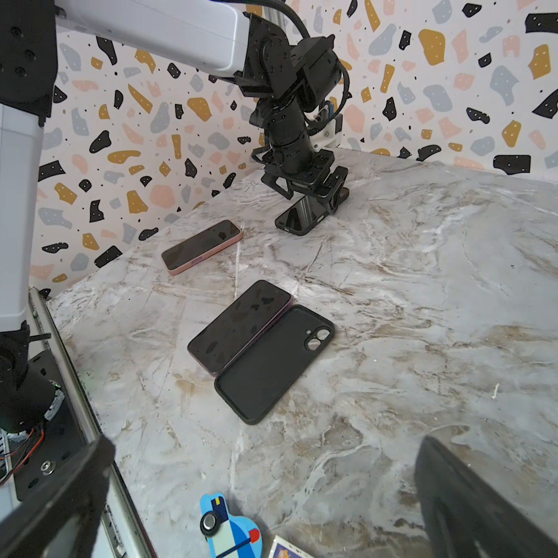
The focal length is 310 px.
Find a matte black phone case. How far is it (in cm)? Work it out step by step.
Position in the image: (262, 375)
Edge pixels: (230, 407), (321, 316)
Apparent size = √((321 - 230)² + (407 - 316)²) = 129 px
Actual size ≈ 15.1 cm
Distance from the camera = focal length · actual size / apparent size = 310 · 15.1 / 129 = 36.3 cm
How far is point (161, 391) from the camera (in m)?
0.381
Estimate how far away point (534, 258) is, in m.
0.402
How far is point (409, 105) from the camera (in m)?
0.640
